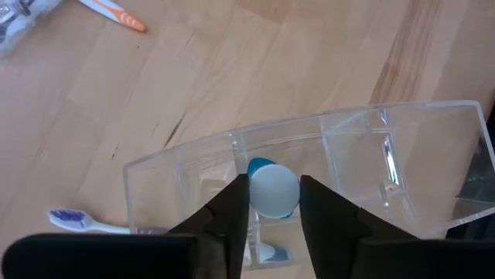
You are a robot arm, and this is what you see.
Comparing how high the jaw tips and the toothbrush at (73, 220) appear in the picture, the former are higher.
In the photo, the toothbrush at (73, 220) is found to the left of the gripper.
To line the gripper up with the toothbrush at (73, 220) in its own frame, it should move 0.14m left and 0.06m down.
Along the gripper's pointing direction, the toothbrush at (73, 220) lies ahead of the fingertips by 0.06m.
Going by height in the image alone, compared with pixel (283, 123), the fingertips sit lower.
